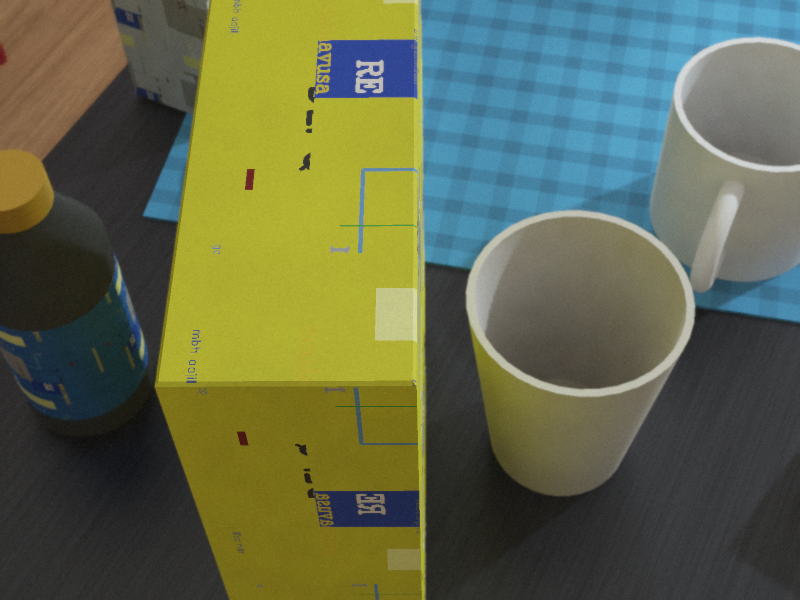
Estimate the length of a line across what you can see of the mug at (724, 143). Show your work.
Physical size ~ 11.1 cm
Edges: (724, 42), (724, 279)
Size in the image = 279 - 42 = 237 px
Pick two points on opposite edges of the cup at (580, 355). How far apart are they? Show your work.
Physical size ~ 8.1 cm
Edges: (466, 292), (655, 397)
Size in the image = sqrt((655 - 466)**2 + (397 - 292)**2) = 216 px
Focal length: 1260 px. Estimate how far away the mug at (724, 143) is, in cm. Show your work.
Distance = focal length * physical size / size in the image = 1260 * 11.1 / 237 = 59.0 cm
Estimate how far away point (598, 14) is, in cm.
71.4
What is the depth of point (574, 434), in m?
0.483
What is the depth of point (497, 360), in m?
0.461
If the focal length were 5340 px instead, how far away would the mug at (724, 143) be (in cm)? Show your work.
Distance = focal length * physical size / size in the image = 5340 * 11.1 / 237 = 250.1 cm
